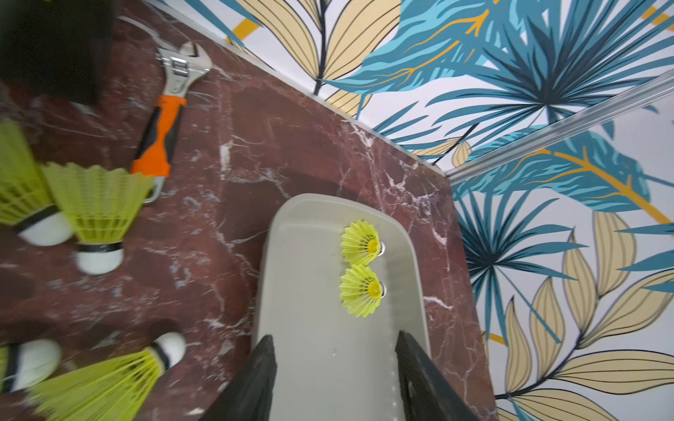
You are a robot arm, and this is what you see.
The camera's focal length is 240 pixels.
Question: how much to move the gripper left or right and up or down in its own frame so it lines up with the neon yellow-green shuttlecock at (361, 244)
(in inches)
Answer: Move 1.5 inches to the right and 4.8 inches down.

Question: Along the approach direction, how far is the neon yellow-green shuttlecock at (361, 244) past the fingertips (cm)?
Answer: About 24.1 centimeters, forward only.

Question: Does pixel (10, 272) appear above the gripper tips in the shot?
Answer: Yes.

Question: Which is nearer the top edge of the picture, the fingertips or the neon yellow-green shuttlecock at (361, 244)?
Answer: The neon yellow-green shuttlecock at (361, 244) is nearer the top of the picture than the fingertips.

